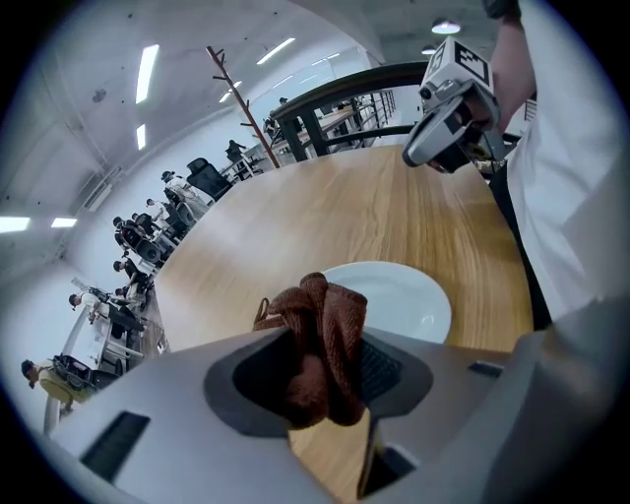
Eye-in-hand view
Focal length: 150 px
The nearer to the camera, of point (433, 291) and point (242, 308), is point (433, 291).
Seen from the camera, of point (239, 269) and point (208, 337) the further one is point (239, 269).
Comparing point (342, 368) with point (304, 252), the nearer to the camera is point (342, 368).
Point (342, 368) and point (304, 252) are 7.5 inches apart.
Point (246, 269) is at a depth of 10.9 inches.
